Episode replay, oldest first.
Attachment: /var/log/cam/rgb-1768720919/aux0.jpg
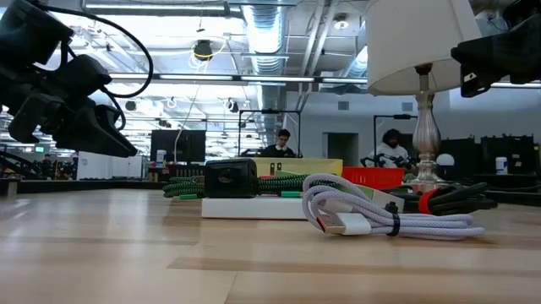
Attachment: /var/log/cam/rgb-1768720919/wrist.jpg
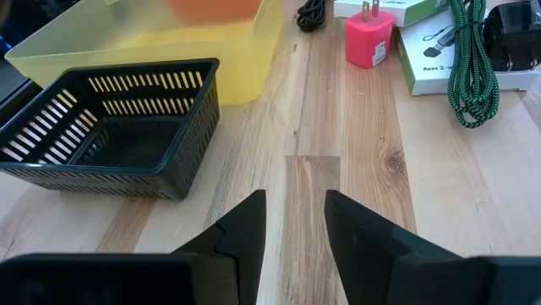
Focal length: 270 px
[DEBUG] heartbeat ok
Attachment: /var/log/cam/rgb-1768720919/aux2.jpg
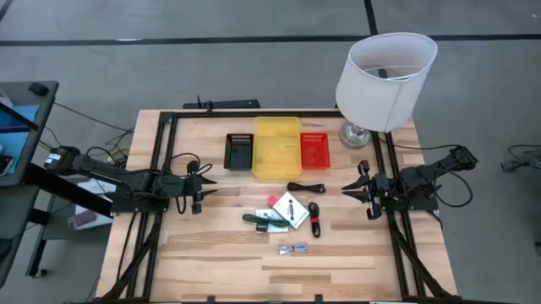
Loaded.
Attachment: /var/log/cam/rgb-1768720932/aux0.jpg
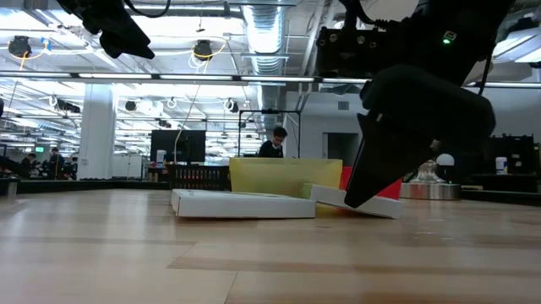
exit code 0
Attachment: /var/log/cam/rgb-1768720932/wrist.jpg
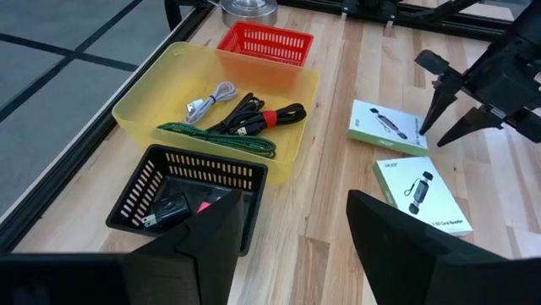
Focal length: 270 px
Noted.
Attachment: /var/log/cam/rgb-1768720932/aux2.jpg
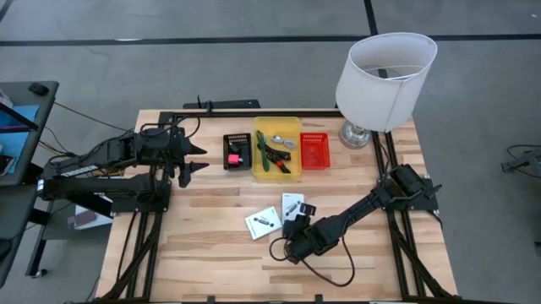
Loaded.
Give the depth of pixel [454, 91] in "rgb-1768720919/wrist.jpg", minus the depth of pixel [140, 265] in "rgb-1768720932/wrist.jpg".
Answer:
0.154 metres
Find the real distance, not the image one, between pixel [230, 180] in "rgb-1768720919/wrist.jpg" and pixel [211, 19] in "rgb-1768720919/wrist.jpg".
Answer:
0.274 metres
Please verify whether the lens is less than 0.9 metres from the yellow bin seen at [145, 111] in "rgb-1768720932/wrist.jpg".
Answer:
yes
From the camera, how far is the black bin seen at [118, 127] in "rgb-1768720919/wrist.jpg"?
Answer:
0.262 metres
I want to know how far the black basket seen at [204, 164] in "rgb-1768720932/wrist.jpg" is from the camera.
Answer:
0.347 metres
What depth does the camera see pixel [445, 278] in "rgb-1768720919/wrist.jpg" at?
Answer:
0.043 metres
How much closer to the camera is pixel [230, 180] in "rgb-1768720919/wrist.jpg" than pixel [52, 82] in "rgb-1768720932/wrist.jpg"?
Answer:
1.540 metres
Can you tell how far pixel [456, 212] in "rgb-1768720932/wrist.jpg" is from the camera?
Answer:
0.349 metres
